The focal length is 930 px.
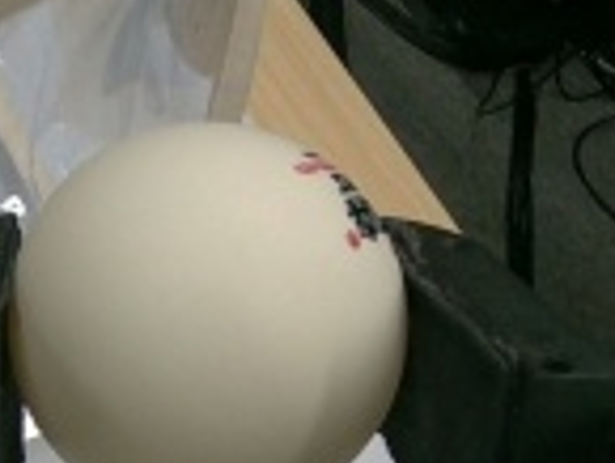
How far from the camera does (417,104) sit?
157.0 centimetres

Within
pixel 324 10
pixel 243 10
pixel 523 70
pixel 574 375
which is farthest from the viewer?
pixel 523 70

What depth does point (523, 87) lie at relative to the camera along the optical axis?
167.5cm

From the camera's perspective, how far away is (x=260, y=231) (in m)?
0.083

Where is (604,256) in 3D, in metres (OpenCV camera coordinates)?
(0.442, 0.039, 1.525)

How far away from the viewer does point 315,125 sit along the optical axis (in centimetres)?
50.5

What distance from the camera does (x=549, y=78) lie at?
5.707 ft

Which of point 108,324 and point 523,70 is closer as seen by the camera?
point 108,324

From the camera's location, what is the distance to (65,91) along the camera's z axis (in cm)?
31.6

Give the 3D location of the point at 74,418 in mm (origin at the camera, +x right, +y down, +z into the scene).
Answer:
(-21, 17, 82)

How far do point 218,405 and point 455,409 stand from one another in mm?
20

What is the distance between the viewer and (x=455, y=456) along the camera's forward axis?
0.083 metres

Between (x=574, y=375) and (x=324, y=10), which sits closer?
(x=574, y=375)

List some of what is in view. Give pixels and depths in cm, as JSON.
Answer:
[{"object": "white ball", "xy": [209, 316], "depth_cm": 8.0}]

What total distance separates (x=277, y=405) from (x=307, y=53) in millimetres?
471

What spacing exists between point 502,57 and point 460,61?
0.071 meters

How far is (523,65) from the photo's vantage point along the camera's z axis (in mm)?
1704

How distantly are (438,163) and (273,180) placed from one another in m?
1.442
